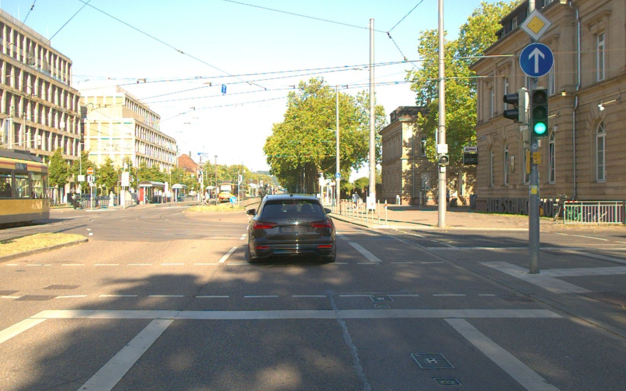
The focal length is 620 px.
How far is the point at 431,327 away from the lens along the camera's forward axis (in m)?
6.97

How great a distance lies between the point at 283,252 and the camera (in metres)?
12.0

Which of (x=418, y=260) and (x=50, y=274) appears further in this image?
(x=418, y=260)

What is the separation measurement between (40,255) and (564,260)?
39.4ft

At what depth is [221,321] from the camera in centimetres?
730

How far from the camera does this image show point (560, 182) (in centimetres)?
3095

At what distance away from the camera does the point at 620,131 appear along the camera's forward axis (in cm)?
2624

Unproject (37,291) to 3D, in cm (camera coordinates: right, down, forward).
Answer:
(-424, 141, 949)

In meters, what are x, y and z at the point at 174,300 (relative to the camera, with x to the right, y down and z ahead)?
(-1.94, 1.40, 8.62)

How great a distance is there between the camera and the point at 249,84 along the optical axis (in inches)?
890

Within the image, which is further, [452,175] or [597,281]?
[452,175]

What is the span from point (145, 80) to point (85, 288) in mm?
13012

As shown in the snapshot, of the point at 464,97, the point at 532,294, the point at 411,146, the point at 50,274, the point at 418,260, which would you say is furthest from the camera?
the point at 411,146

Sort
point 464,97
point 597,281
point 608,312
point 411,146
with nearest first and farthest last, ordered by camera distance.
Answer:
point 608,312
point 597,281
point 464,97
point 411,146

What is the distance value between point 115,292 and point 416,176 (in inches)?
2586

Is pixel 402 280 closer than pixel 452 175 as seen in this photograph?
Yes

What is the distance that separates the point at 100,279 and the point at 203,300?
119 inches

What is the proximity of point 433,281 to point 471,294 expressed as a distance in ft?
4.47

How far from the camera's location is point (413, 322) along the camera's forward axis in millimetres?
7194

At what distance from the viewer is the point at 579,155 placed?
29954 mm

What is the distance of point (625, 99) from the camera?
1016 inches

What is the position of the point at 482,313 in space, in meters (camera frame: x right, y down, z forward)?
(2.13, 1.41, 7.74)

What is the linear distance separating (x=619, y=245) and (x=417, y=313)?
10.5 m
